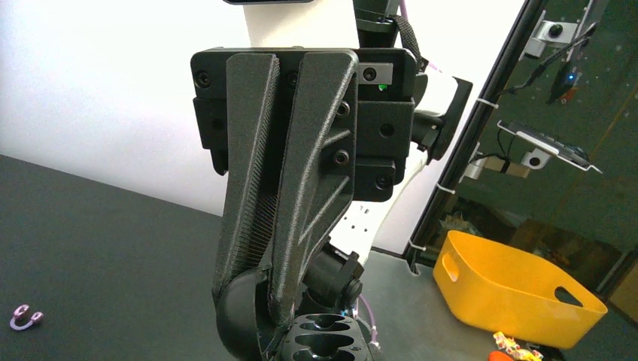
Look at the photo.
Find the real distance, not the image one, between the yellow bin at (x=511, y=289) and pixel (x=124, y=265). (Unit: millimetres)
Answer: around 666 millimetres
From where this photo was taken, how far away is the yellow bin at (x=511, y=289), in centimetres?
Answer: around 59.4 centimetres
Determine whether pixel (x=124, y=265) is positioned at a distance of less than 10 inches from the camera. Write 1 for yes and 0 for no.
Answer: 0
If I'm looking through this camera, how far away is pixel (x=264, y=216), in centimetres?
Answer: around 11.0 centimetres
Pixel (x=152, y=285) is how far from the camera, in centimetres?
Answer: around 49.2 centimetres
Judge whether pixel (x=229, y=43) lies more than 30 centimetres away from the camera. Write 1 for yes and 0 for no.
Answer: 1
